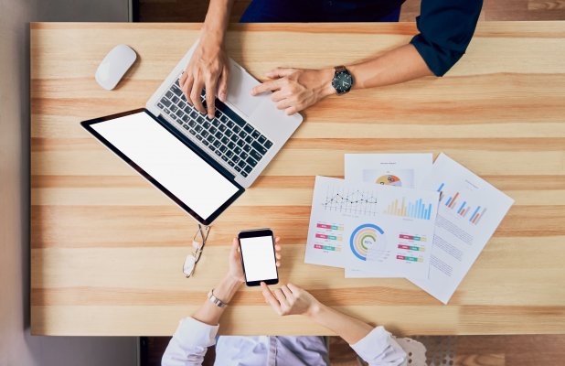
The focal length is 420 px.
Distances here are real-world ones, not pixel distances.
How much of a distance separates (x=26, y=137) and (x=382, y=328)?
3.07 ft

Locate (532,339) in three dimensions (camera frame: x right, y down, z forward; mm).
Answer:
(1006, 631, 1696)

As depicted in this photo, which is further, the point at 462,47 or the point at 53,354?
the point at 53,354

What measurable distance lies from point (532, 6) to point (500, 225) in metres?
1.17

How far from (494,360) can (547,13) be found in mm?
1400

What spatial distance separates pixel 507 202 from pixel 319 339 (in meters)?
0.64

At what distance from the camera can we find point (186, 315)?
39.2 inches

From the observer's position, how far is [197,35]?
0.97m

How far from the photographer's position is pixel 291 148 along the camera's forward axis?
0.99 meters

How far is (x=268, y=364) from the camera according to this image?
115 centimetres

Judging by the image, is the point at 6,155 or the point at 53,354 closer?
the point at 6,155

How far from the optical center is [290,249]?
39.3 inches

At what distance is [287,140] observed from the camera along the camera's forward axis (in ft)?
3.22

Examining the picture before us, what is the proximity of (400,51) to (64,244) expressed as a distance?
892 mm

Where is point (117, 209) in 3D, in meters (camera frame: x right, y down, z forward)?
(-0.39, 0.06, 0.99)

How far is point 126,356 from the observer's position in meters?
1.56

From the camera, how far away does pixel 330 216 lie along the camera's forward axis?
3.26 ft

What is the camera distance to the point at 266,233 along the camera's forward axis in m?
0.94

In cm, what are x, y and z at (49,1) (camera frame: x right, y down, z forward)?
(-60, -47, 108)

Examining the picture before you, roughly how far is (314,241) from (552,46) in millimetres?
713
